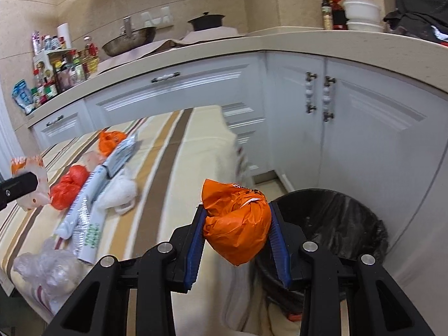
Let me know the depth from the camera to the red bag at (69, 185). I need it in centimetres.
21.6
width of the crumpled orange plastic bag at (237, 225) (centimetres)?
3.5
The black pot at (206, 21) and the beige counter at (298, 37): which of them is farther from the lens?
black pot
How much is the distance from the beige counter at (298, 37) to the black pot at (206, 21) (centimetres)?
62.4
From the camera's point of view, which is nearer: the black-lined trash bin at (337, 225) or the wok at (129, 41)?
black-lined trash bin
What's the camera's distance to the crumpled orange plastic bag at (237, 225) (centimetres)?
9.5
